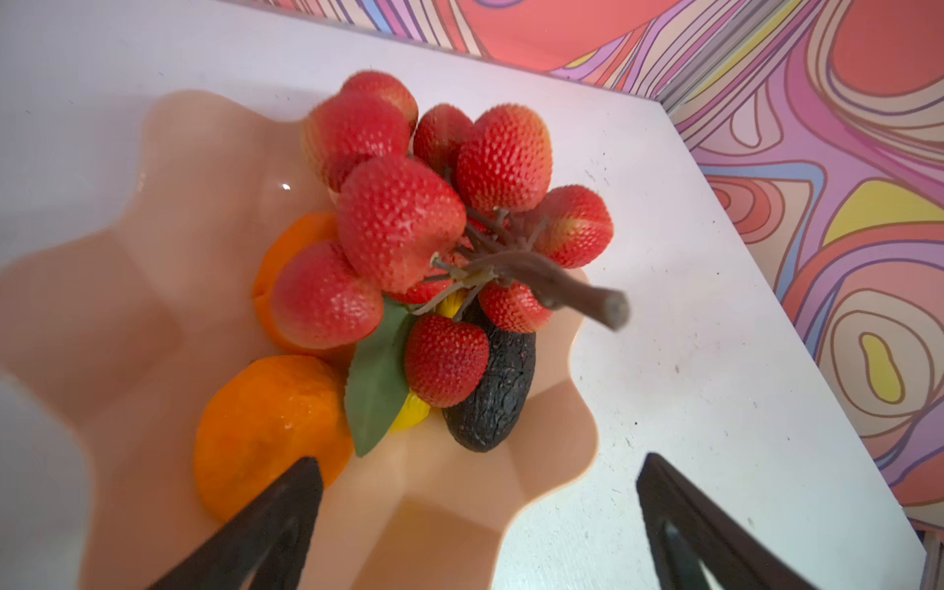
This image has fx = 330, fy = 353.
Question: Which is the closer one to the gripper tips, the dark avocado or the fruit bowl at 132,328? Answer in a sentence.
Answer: Of the dark avocado and the fruit bowl, the manipulator's fingertips sit nearer to the dark avocado.

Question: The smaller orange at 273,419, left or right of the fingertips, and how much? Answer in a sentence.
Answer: The lateral offset of the smaller orange at 273,419 from the gripper fingertips is 7.2 cm to the left.

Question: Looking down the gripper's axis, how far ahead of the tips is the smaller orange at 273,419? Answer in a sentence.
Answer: Counting only the direction the gripper points, the smaller orange at 273,419 is ahead of the jaw tips by 2.7 cm.

